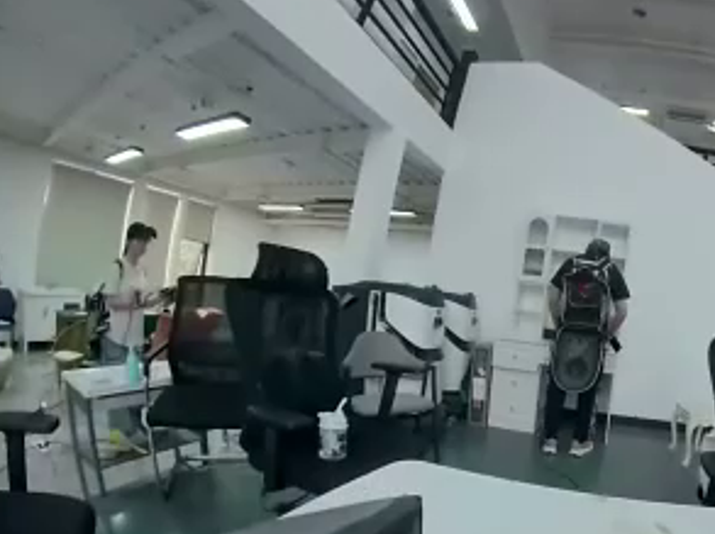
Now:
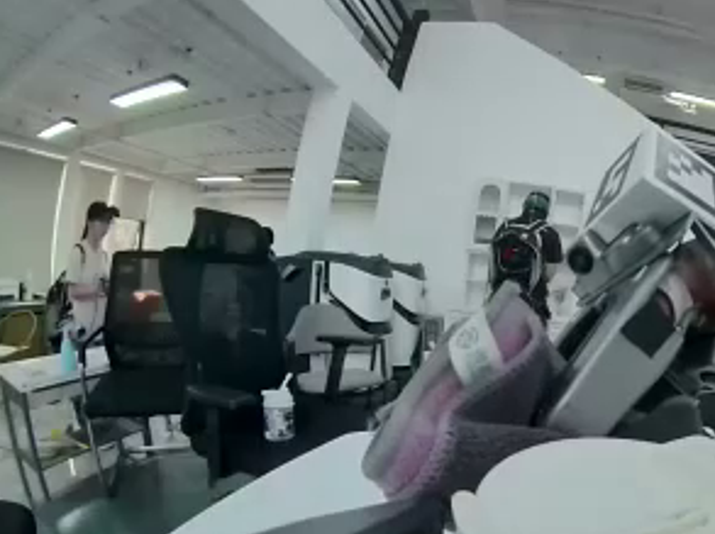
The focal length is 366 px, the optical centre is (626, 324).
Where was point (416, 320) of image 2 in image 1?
[466, 348]
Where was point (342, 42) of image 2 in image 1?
[395, 83]
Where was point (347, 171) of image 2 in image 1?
[403, 204]
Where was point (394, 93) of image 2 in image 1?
[446, 131]
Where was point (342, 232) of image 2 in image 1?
[399, 262]
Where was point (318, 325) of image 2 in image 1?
[373, 352]
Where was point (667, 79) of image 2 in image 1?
[709, 108]
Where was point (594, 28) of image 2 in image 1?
[636, 61]
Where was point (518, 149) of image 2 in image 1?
[565, 184]
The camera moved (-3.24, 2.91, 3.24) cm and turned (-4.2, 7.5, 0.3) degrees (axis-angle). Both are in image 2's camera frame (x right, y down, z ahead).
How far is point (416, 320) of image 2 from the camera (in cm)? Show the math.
Same point in image 1: (466, 348)
Lens distortion: too large to triangulate
Depth ≈ 271.1 cm
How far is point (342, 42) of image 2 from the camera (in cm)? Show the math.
Same point in image 1: (395, 83)
Lens distortion: too large to triangulate
Depth ≈ 190.9 cm
